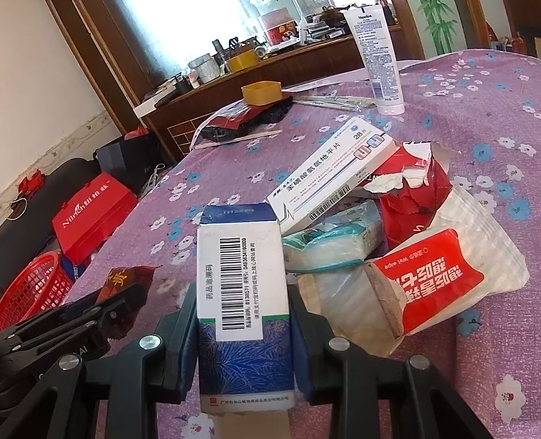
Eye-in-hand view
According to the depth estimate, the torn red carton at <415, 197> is 6.6 inches from the camera.
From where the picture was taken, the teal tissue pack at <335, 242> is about 5.3 inches away.
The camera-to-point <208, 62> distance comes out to 37.3 inches.
